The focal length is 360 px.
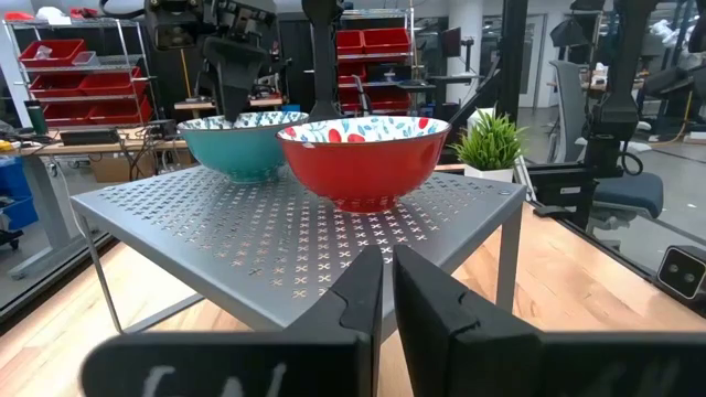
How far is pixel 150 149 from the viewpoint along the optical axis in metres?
1.898

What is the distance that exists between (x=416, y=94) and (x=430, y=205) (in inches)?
141.25

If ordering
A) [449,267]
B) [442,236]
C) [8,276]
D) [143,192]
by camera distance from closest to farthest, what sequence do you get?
[449,267] → [442,236] → [143,192] → [8,276]

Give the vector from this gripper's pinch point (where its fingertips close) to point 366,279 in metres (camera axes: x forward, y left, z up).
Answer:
(-0.030, 0.008, 0.002)

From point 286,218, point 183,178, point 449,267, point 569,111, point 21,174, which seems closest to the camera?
point 449,267

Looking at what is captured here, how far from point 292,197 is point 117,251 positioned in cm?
44.3

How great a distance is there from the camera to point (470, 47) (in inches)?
138.53

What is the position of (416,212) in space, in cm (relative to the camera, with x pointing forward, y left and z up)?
(23.7, -4.0, -0.7)

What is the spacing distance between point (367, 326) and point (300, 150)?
151 mm

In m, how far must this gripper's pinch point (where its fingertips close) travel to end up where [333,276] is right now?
0.063

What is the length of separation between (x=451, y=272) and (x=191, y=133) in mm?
231

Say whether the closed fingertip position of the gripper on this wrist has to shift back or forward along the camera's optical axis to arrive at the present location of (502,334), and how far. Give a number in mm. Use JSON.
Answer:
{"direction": "back", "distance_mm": 53}

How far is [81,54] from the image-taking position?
4.031 meters

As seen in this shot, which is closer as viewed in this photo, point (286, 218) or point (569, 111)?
point (286, 218)

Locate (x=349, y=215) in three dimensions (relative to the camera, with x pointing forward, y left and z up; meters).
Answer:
(0.240, 0.005, -0.009)

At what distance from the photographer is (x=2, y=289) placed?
208.2 centimetres

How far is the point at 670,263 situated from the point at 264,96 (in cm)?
426.4

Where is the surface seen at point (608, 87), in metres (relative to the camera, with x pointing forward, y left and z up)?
(0.766, -0.547, 0.248)

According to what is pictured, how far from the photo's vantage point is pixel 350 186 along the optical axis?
20.0cm

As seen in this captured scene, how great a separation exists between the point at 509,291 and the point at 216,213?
0.251 meters

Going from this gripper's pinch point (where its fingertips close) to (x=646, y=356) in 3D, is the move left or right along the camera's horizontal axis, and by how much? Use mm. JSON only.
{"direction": "right", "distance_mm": 18}

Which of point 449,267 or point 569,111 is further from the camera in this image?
point 569,111

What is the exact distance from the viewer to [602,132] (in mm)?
781

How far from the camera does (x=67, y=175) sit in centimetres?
270.5

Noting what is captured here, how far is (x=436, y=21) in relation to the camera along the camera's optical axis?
4.140m

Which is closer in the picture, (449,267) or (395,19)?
(449,267)

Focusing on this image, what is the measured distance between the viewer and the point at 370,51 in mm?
4228
